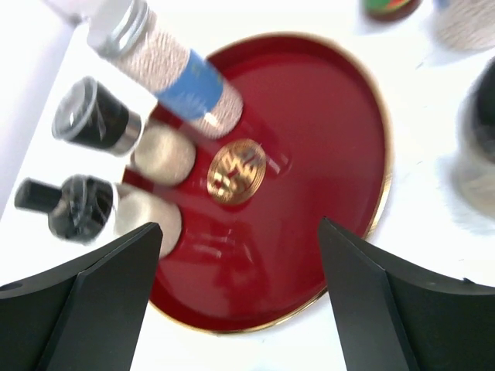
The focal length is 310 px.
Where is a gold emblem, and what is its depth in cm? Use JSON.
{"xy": [237, 168], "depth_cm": 31.3}
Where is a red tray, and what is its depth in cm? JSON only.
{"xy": [243, 270], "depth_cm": 27.4}
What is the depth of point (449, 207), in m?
0.211
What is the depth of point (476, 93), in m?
0.130
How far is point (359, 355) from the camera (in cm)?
9.4
